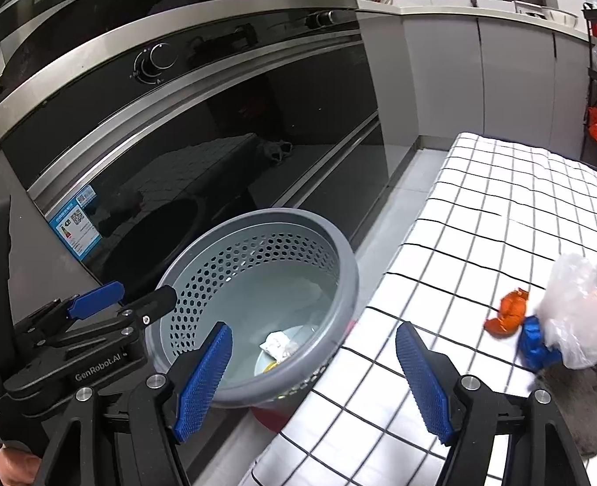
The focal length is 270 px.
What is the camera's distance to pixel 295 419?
186mm

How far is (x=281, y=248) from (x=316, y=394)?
24.5 cm

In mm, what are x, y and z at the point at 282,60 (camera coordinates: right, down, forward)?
(-37, -368, 453)

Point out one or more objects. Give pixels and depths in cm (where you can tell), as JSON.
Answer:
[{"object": "white checked cloth", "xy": [466, 237], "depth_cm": 26.9}, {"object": "thin clear plastic bag", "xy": [592, 311]}, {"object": "blue wrapper", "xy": [534, 343], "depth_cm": 14.1}, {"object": "orange wrapper", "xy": [507, 312], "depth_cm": 17.3}]

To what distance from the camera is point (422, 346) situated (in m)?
0.09

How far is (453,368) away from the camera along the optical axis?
75mm

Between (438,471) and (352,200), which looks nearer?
(438,471)

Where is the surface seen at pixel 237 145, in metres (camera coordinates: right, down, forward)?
(-0.104, -0.164, 0.428)

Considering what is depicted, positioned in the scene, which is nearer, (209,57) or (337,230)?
(337,230)

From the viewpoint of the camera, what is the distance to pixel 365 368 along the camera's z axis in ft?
0.67

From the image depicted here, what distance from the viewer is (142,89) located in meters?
0.27

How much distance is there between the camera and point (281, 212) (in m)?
0.37

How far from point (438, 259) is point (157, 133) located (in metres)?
0.38

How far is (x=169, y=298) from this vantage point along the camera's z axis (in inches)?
6.65

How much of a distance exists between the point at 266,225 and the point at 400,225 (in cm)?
68.0

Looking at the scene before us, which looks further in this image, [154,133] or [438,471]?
[154,133]

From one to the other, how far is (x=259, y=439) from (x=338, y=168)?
723mm

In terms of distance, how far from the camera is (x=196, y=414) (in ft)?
0.23
